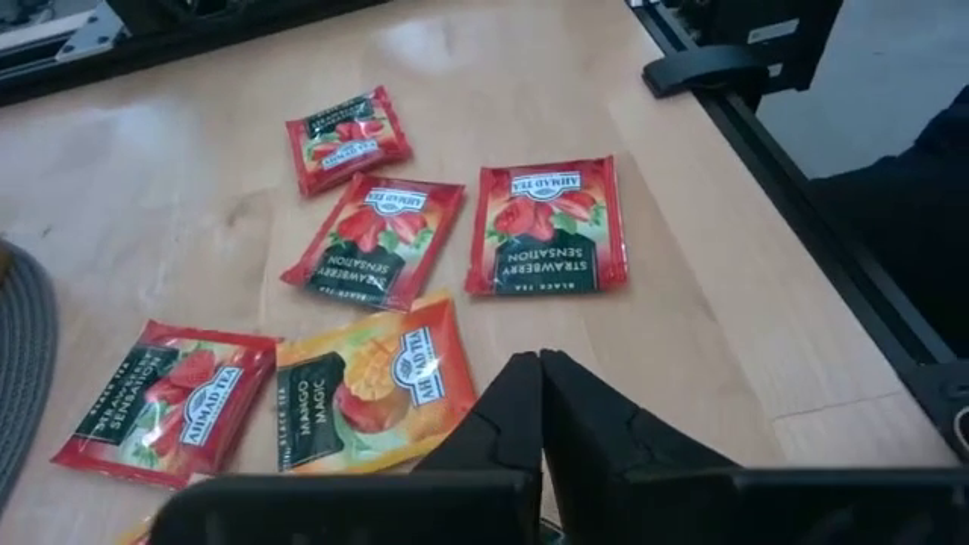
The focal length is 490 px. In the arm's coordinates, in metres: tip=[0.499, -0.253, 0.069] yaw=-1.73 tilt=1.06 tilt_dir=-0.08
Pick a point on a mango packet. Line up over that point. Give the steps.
Mango packet: at (374, 392)
Spot straight below the gripper: (549, 464)
Gap right in the picture ≈ -0.064 m
Gap up in the picture ≈ 0.030 m
Picture right, in the arm's axes = (cos(yaw), sin(yaw)) = (cos(-1.73), sin(-1.73)) = (-0.159, -0.987)
Picture up, in the arm's axes = (-sin(yaw), cos(yaw)) = (0.987, -0.159)
Move = gap right × picture right + gap up × picture up = -0.064 × (-0.159, -0.987) + 0.030 × (0.987, -0.159) = (0.040, 0.058) m
Target = tip + move = (0.499, -0.253) + (0.040, 0.058) = (0.539, -0.195) m
Length of the move = √(0.040² + 0.058²) = 0.070 m
Lined up to begin with (within 0.02 m)? 0.070 ≥ 0.02, so no
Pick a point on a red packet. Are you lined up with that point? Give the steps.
Red packet: at (547, 244)
Spot straight below the gripper: (549, 464)
Gap right in the picture ≈ 0.006 m
Gap up in the picture ≈ 0.089 m
Picture right, in the arm's axes = (cos(yaw), sin(yaw)) = (cos(-1.73), sin(-1.73)) = (-0.159, -0.987)
Picture up, in the arm's axes = (-sin(yaw), cos(yaw)) = (0.987, -0.159)
Move = gap right × picture right + gap up × picture up = 0.006 × (-0.159, -0.987) + 0.089 × (0.987, -0.159) = (0.087, -0.020) m
Target = tip + move = (0.499, -0.253) + (0.087, -0.020) = (0.586, -0.273) m
Length of the move = √(0.087² + (-0.020)²) = 0.089 m
Lined up (within 0.02 m)? 0.089 ≥ 0.02, so no
